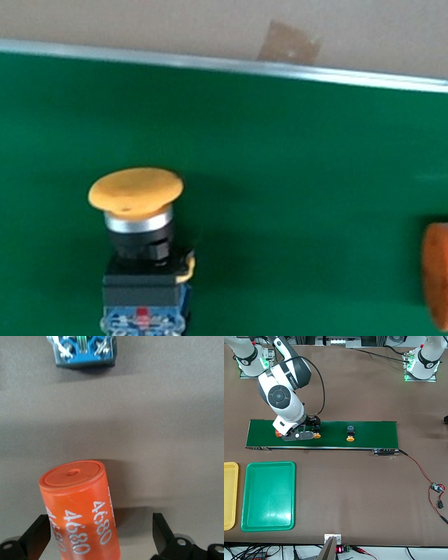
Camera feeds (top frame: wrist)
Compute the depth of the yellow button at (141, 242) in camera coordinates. 235 millimetres.
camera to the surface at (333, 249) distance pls 251 millimetres.
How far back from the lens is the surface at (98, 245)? 260 millimetres.
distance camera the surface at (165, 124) 239 millimetres.
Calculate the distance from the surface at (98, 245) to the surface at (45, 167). 44 millimetres.
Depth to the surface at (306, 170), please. 242 millimetres.
